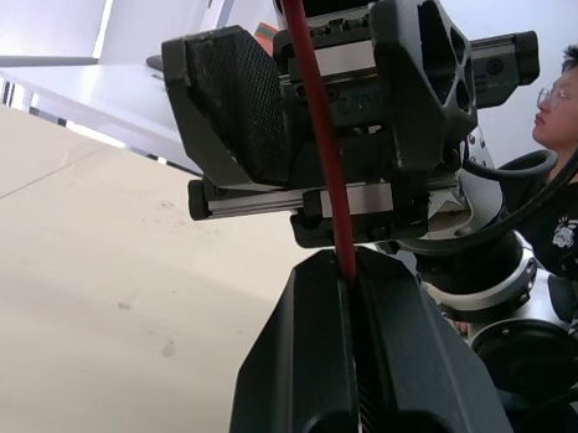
<question>How far away does the spot at pixel (476, 161) sit from the point where this was shot in centimeters? Round it. Say it as you would aloud.</question>
<answer>twenty-four centimetres</answer>
<question>How far from the camera would you say the spot at pixel (449, 220) is in centimeters? Round it. Say it as you would aloud.</question>
<answer>twenty-six centimetres</answer>
<question>Which one's further back, the spot at pixel (404, 118) or the spot at pixel (521, 302)?</question>
<answer>the spot at pixel (521, 302)</answer>
